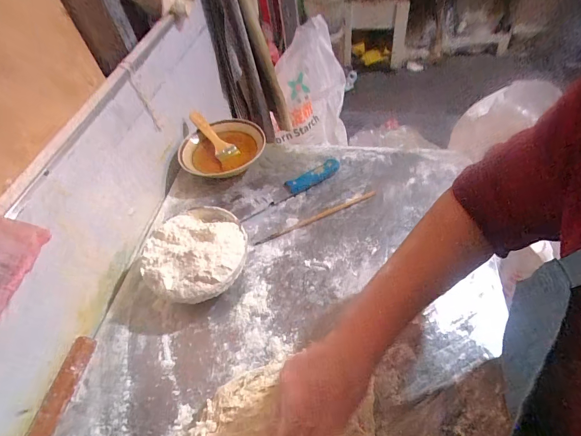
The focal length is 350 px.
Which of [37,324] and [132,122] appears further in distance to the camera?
[132,122]

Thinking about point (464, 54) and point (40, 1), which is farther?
point (464, 54)

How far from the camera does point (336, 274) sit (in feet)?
1.78

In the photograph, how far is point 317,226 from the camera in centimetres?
60.3

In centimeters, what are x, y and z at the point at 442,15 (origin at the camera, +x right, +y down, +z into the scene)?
(88.0, -117.2, 194.9)

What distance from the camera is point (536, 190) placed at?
0.33 m

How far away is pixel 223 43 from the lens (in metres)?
0.87

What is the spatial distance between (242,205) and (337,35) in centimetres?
136.7

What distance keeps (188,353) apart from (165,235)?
0.17 m

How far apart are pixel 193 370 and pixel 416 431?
29.8 centimetres

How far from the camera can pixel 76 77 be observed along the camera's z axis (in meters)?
0.50

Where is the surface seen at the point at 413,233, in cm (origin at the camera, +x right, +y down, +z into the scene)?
(14.1, 1.7, 38.7)

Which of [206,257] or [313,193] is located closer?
[206,257]

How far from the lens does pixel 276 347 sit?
49.1cm

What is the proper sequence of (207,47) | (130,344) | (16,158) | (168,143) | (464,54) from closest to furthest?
(16,158), (130,344), (168,143), (207,47), (464,54)

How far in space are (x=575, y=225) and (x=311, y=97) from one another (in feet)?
3.22

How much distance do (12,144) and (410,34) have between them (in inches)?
87.59

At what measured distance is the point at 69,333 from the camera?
1.648 ft

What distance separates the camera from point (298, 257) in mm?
571

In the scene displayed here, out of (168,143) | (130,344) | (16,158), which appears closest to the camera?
(16,158)

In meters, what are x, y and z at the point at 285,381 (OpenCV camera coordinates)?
(-0.006, 0.196, 0.418)

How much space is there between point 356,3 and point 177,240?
1.59m

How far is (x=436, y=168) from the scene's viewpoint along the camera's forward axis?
2.091 feet
